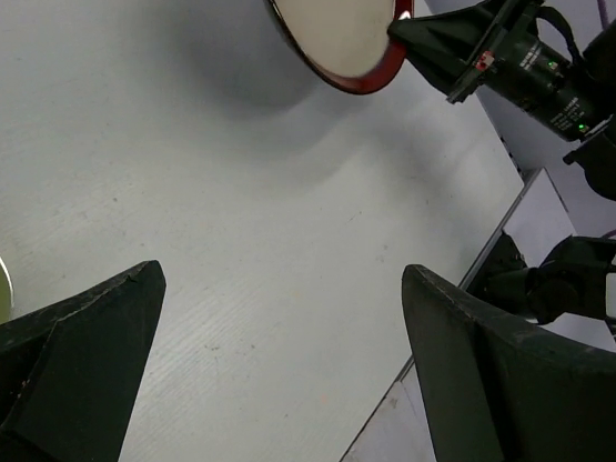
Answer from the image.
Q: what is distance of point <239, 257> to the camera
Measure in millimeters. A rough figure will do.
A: 370 mm
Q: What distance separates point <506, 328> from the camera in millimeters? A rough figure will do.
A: 90 mm
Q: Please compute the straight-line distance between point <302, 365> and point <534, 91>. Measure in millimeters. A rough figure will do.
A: 321 mm
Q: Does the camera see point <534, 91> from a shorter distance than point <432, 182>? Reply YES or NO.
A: YES
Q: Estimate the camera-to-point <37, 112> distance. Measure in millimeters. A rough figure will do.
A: 296 mm
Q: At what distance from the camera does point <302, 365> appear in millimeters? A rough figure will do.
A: 386 mm
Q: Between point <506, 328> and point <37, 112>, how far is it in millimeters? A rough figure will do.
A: 325 mm
